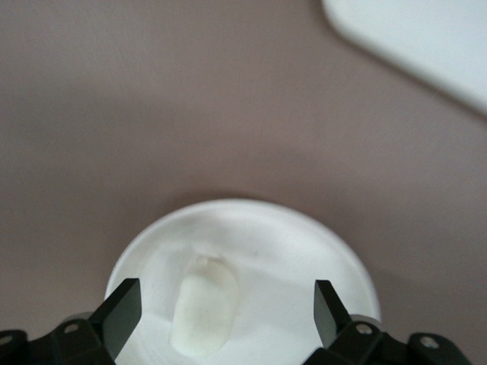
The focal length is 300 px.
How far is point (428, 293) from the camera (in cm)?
22.4
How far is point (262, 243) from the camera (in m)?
0.216
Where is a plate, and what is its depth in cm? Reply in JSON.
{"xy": [304, 251], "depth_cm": 21.3}
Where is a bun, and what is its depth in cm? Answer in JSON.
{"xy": [205, 308], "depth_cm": 21.3}
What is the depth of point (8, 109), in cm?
21.2
